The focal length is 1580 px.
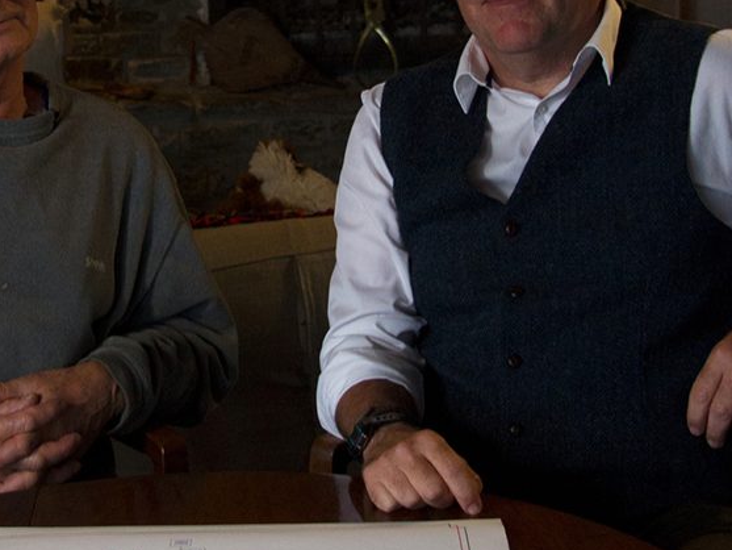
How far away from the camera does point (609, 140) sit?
66.9 inches

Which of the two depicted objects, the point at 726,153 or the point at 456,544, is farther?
the point at 726,153

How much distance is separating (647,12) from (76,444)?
81 cm

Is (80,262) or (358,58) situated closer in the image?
(80,262)

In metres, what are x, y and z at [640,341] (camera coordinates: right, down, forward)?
(0.29, 0.07, 1.66)

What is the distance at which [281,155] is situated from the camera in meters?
3.08

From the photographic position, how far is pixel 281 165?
121 inches

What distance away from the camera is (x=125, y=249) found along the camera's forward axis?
72.5 inches

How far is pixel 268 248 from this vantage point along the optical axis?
2.19 m

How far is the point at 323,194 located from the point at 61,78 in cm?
259

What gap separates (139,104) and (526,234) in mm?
3451

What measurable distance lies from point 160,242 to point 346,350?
0.28 meters

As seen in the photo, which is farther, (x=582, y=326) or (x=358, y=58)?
(x=358, y=58)

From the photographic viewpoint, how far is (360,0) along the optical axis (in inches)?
217

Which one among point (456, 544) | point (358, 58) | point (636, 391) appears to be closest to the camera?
point (456, 544)

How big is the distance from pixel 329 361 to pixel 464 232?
0.21 metres

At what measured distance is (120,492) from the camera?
1.45 metres

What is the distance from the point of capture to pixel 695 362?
168cm

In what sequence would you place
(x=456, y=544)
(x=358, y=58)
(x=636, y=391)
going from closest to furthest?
(x=456, y=544), (x=636, y=391), (x=358, y=58)

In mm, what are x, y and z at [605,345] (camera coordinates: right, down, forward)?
(249, 73, 1666)

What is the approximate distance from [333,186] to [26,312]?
140 centimetres

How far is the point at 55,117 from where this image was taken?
1858 millimetres

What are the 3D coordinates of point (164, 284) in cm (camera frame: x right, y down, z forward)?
(-24, 1, 186)
